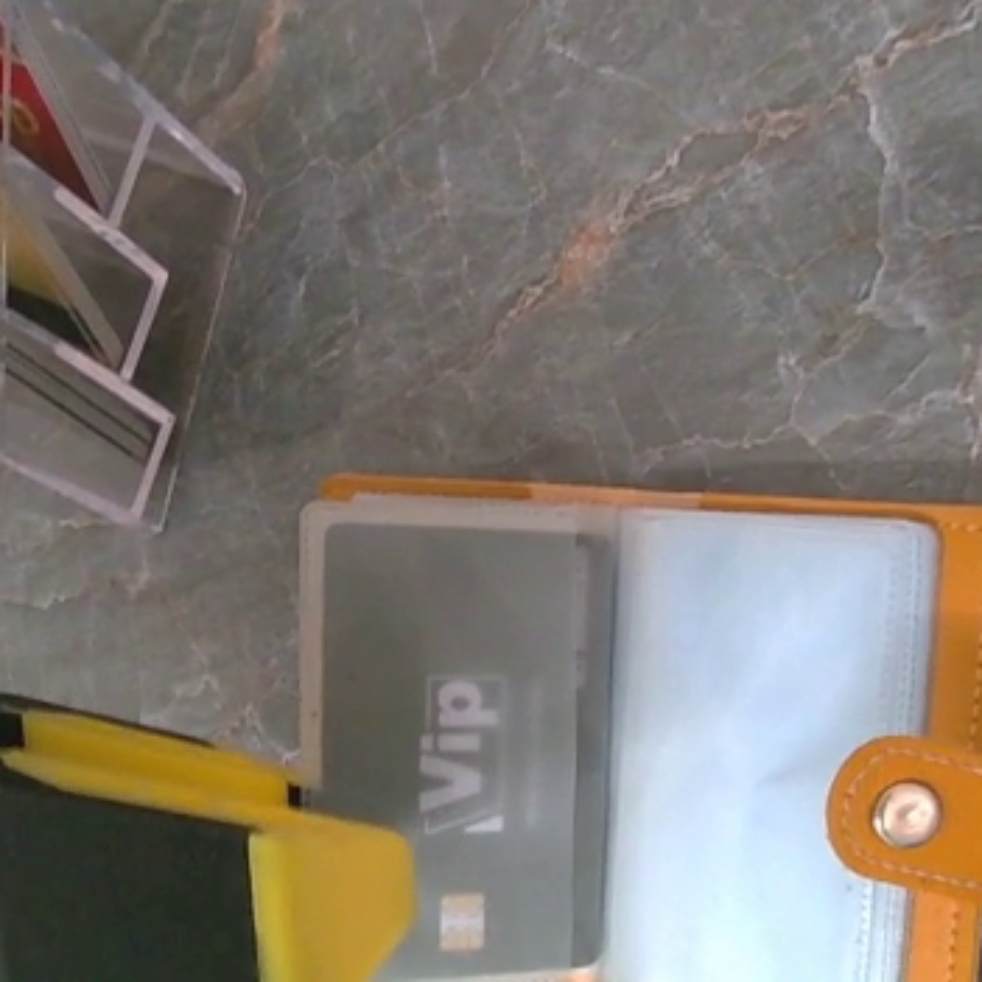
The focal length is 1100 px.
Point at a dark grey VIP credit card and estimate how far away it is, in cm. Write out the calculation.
Location: (463, 644)
Edges: (465, 527), (465, 977)
Apparent span = 977 − 527 = 450 px
True span ≈ 8.4 cm
Distance from the camera = focal length × true span ÷ apparent span = 1100 × 8.4 ÷ 450 = 20.5 cm
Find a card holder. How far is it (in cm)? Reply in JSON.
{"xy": [924, 832], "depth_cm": 15.9}
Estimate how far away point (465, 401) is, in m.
0.239
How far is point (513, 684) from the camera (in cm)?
20.4
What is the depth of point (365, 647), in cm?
19.6
